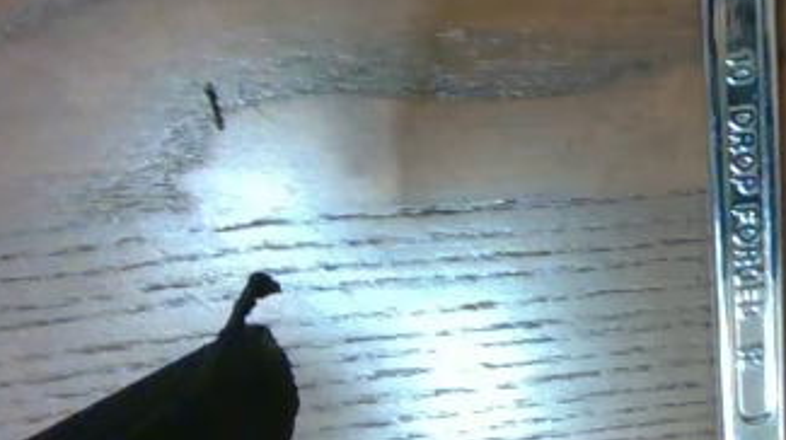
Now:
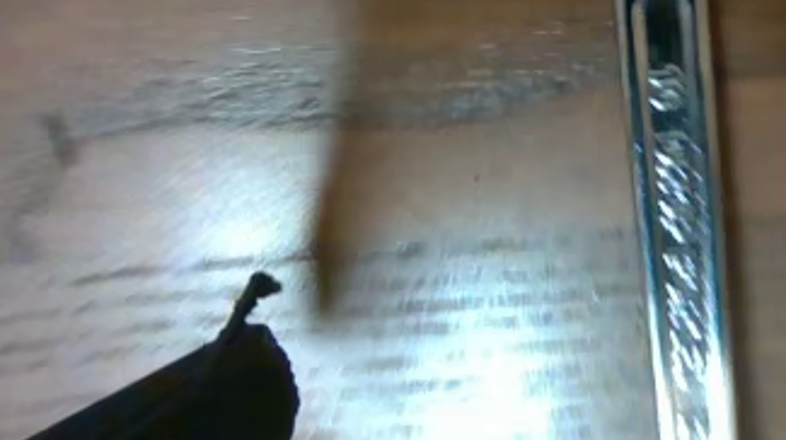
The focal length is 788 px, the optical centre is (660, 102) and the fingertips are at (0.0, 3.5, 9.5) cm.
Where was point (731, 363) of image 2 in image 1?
[781, 306]
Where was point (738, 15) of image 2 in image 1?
out of view
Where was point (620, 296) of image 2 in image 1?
[685, 248]
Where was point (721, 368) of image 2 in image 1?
[774, 309]
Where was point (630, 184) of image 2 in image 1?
[704, 149]
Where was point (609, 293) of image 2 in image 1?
[675, 245]
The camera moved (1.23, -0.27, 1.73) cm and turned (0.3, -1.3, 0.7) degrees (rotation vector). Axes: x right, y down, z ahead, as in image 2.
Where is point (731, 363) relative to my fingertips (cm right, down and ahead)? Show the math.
Match in image 1: (781, 306)
Lens distortion: small
With the camera's turn undone = (781, 306) rotated by (-0.3, 1.3, -0.7) degrees = (802, 310)
Parallax in x = 802 − 731 = 71 px
Pixels from centre = 802 − 660 = 142 px
Depth = (focal length × move right − pixels from centre × move ahead) / parallax = (788 × 1.23 − 142 × 1.73) / 71 = (969.24 − 245.66) / 71 = 723.58 / 71 = 10.2 cm
Right of the camera = (x − centre x) × depth / focal length = (731 − 660) × 10.2 / 788 = 0.9 cm
Down from the camera = (y − centre y) × depth / focal length = (363 − 102) × 10.2 / 788 = 3.4 cm
Offset = (right, down, depth) − fingertips = (0.9, 3.4, 10.2) − (0.0, 3.5, 9.5) = (0.9, -0.1, 0.7) cm
Between the fingers? maybe
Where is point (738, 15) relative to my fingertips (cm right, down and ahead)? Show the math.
Match in image 1: out of view, so can't triangulate
Depth ≈ 9.2 cm
Right of the camera = (x − centre x) × depth / focal length = (738 − 660) × 9.2 / 788 = 0.9 cm
Down from the camera = (y − centre y) × depth / focal length = (15 − 102) × 9.2 / 788 = -1.0 cm
Offset = (right, down, depth) − fingertips = (0.9, -1.0, 9.2) − (0.0, 3.5, 9.5) = (0.9, -4.5, -0.3) cm
Between the fingers? no
